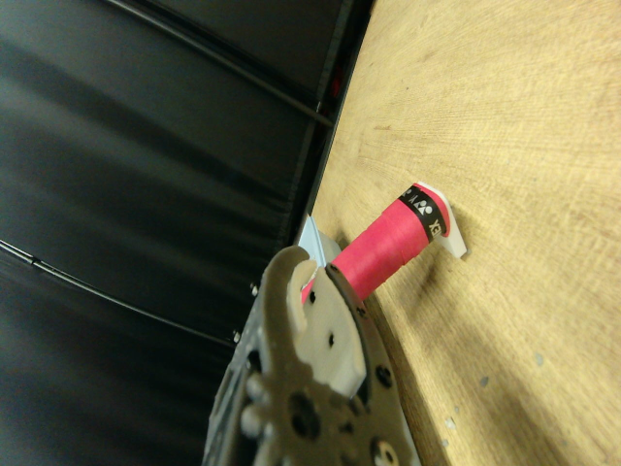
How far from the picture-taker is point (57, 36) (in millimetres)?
521

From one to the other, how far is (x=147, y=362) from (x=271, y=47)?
70.2 centimetres

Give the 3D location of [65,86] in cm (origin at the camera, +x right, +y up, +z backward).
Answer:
(-44.4, 24.0, -54.1)

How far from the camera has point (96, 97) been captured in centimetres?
54.7

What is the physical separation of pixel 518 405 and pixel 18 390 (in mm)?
788

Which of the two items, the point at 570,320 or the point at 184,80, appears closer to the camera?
the point at 570,320

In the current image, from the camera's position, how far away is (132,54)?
0.536 metres

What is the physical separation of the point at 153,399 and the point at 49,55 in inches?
28.46

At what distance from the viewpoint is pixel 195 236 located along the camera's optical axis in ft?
2.039

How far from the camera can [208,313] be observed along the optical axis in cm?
65.9

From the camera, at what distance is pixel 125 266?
611 mm

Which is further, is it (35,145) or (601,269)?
(35,145)

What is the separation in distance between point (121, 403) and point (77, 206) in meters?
0.417

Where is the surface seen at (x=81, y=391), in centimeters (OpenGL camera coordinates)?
(-43.3, -36.5, -56.4)

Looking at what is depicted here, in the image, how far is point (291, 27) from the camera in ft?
1.809

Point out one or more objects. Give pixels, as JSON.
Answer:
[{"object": "red handle", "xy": [388, 248]}]

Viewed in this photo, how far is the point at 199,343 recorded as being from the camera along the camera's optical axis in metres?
0.655
